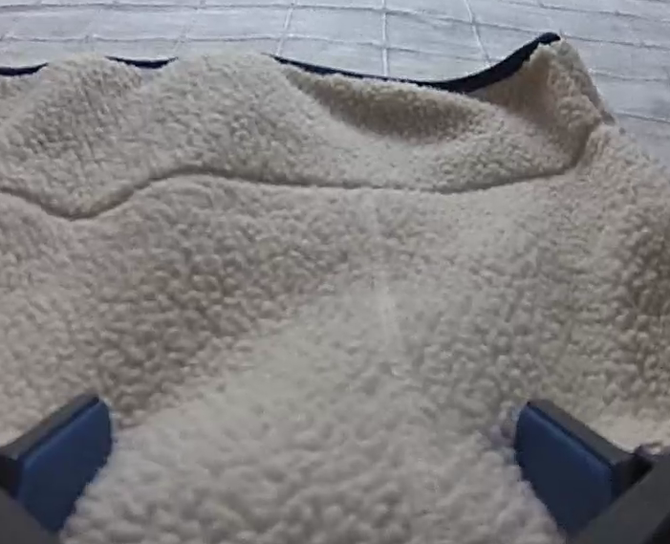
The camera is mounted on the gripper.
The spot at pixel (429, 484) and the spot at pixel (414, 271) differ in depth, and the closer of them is the spot at pixel (429, 484).
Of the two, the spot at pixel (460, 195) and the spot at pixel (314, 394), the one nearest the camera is the spot at pixel (314, 394).
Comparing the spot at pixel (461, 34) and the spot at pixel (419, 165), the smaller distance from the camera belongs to the spot at pixel (419, 165).
